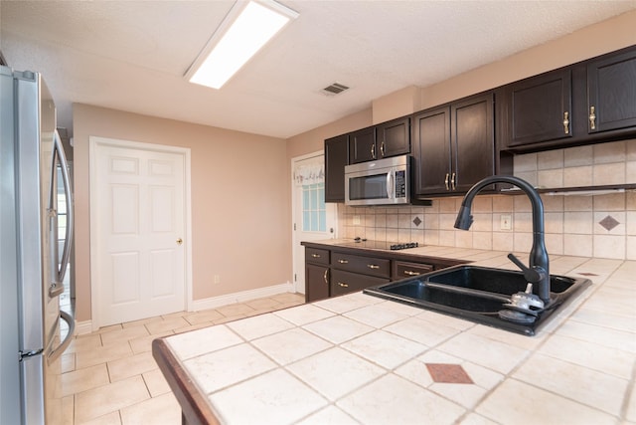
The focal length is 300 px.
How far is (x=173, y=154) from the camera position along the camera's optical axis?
3816mm

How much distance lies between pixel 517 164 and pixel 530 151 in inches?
6.0

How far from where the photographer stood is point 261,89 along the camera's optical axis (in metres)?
2.90

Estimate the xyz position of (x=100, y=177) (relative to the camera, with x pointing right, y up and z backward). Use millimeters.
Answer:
(-2400, 384, -3334)

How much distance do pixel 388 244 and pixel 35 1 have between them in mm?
3072

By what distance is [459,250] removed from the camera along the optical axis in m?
2.54

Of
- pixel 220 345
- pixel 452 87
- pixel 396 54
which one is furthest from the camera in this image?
pixel 452 87

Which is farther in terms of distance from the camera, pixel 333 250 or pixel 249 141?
pixel 249 141

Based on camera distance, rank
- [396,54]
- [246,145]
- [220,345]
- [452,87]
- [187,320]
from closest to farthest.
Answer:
[220,345] → [396,54] → [452,87] → [187,320] → [246,145]

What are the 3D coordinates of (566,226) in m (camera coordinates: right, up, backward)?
(1.75, -0.10, -2.12)

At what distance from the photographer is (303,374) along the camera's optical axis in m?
0.60

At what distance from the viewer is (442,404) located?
0.50 metres

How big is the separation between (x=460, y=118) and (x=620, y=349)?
6.72 ft

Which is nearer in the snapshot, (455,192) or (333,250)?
(455,192)

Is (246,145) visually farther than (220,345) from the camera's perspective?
Yes

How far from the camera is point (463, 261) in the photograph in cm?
200

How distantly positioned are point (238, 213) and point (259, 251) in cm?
65

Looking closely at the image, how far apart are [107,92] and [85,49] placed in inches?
31.7

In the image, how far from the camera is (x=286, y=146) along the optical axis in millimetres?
4816

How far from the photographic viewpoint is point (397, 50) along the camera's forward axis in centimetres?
225

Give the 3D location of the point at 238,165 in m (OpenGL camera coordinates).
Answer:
(-1.14, 0.66, -4.29)

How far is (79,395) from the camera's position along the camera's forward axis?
2.04m

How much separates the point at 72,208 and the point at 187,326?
2.24 m
